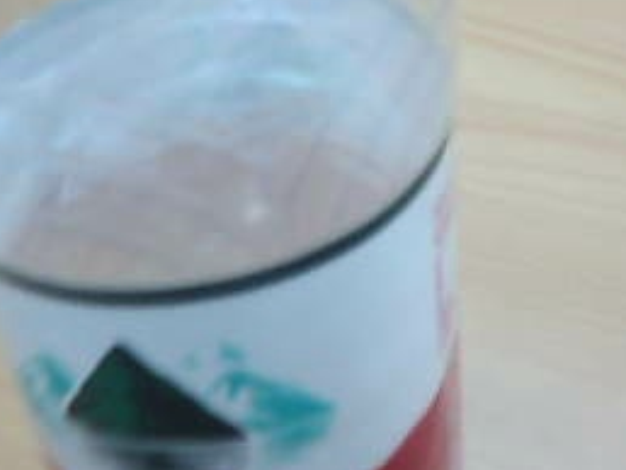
How far into the scene is the spot at (x=224, y=340), counting from the camera?

approximately 11.0 cm

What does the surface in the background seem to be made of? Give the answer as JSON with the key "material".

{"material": "wood"}

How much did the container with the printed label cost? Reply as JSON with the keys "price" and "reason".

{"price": null, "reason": "The photo doesn't show what it cost, so I can't tell."}

So which is further, the spot at (x=234, y=374) or the spot at (x=583, y=306)?

the spot at (x=583, y=306)

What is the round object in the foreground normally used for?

Holding or storing something

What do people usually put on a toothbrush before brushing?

Toothpaste

What's the distance to the spot at (x=496, y=350) from the camera position?

approximately 26.6 cm

